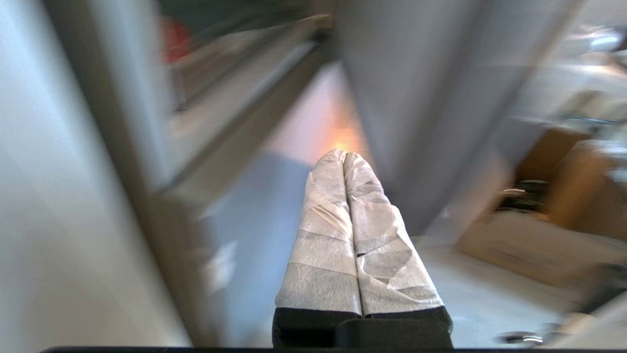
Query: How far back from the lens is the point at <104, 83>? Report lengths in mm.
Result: About 276 mm
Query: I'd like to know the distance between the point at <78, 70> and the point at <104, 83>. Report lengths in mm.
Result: About 20 mm
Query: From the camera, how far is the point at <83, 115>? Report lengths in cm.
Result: About 28.2 cm
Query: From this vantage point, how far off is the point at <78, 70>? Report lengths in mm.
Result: About 261 mm
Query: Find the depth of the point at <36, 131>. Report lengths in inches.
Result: About 10.2 in
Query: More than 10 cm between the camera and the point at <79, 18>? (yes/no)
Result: Yes
